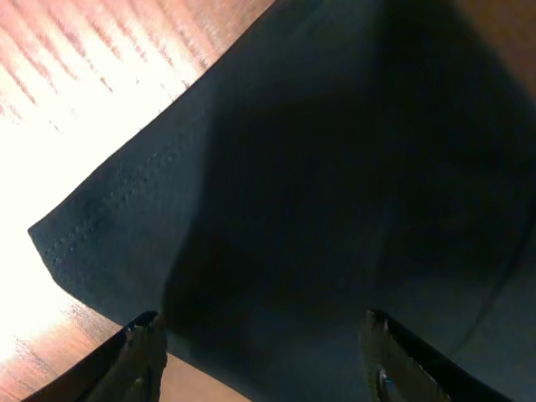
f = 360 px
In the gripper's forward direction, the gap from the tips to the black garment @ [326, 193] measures 1.3 inches.
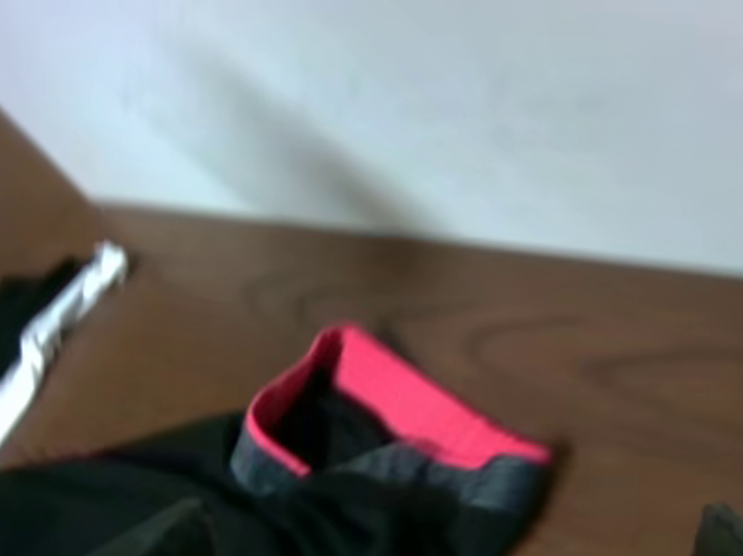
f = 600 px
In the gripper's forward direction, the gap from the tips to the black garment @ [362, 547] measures 7.9 inches.
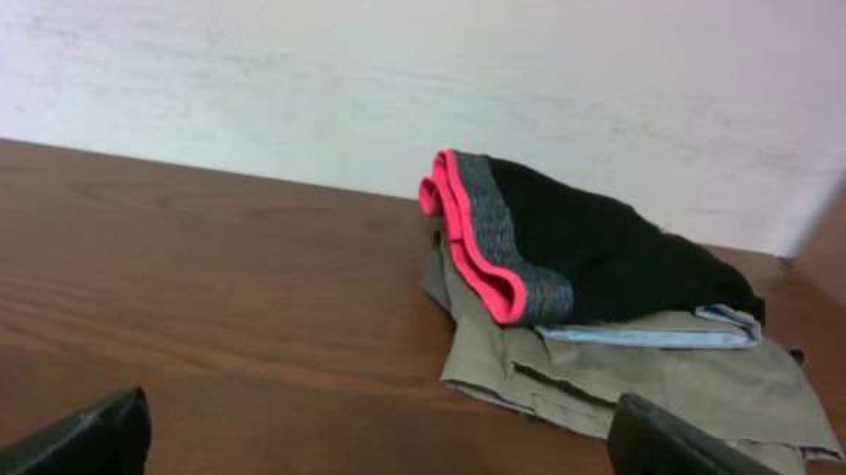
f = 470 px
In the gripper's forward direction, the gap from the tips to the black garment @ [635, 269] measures 10.7 inches.
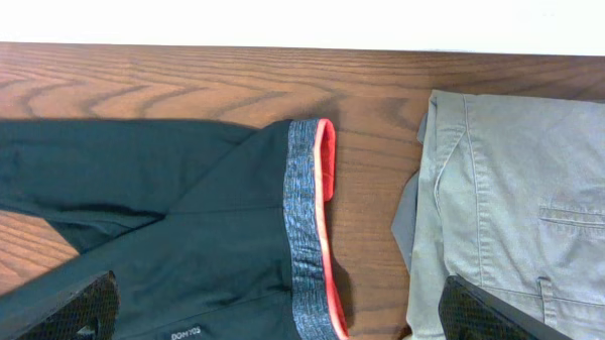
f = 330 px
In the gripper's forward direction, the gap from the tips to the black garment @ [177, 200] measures 12.0 inches.
